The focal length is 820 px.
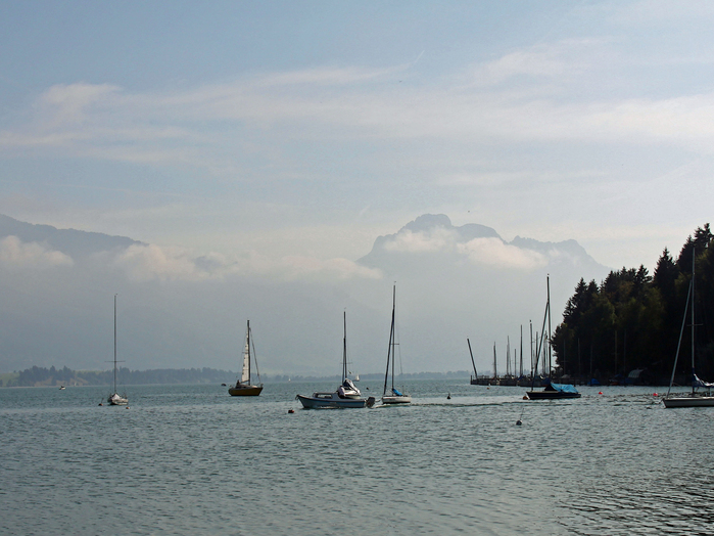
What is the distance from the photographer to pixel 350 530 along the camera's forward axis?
3288cm

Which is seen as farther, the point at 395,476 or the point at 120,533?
the point at 395,476

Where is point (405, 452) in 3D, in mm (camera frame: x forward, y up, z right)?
(59811, -13400, 3464)

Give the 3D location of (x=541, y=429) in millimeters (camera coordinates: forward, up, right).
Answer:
(77531, -15073, 17245)

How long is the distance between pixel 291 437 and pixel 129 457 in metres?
18.6

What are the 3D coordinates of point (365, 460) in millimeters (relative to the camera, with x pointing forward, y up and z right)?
(55360, -12974, 535)

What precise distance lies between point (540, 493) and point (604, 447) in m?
21.0

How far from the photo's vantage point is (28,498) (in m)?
42.3

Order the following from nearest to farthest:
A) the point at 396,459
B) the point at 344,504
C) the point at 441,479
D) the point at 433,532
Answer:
the point at 433,532 < the point at 344,504 < the point at 441,479 < the point at 396,459

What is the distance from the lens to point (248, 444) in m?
69.0

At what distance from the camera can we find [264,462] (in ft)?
182

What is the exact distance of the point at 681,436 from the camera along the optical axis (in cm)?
6582

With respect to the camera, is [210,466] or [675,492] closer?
[675,492]

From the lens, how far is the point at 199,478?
4860 cm

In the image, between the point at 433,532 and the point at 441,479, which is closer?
the point at 433,532

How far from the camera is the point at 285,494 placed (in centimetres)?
4198

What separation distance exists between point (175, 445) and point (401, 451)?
2096 cm

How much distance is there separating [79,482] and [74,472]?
537cm

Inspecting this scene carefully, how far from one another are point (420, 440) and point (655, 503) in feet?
111

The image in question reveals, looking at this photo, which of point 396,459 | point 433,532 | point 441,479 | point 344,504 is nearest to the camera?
point 433,532

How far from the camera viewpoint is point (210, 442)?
7164 cm

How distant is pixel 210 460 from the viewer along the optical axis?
57.3 m

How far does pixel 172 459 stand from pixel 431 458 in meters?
18.5
